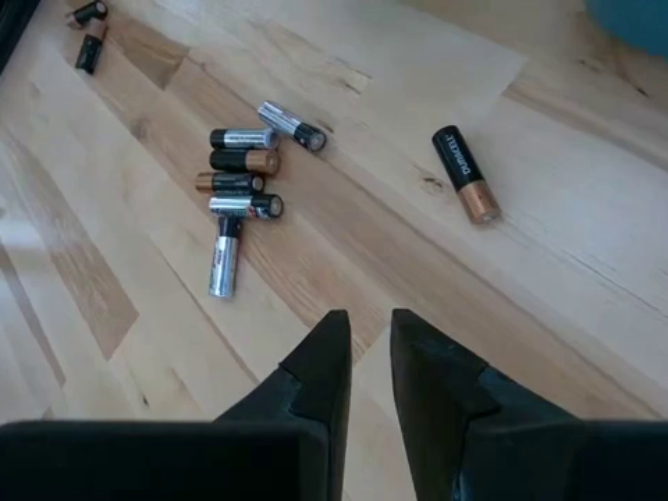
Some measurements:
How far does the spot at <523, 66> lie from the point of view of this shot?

21.6 cm

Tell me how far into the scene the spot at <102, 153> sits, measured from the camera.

37.9 cm

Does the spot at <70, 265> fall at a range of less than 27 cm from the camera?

no

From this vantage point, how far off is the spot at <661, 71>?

18.8 cm

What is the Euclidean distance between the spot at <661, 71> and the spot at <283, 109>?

18.6 cm

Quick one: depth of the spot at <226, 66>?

32.2 cm

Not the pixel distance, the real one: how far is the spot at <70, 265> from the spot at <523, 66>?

36.3 cm

